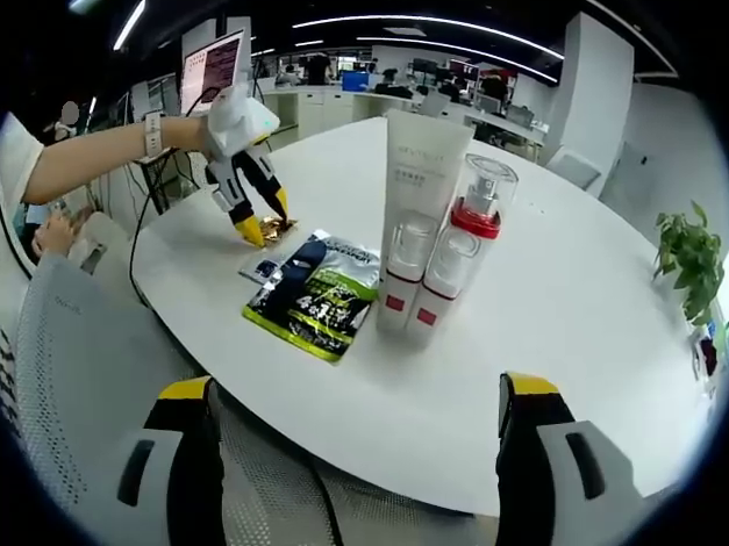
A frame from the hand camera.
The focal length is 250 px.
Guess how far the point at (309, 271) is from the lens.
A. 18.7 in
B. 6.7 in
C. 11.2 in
C
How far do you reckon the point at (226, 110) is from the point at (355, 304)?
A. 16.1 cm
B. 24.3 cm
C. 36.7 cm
B
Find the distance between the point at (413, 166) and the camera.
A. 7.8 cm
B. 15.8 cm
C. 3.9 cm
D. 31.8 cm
B
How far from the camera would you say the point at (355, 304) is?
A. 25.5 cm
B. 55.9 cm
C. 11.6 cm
A
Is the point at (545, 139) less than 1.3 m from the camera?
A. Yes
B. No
B
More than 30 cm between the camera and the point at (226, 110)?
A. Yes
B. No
B
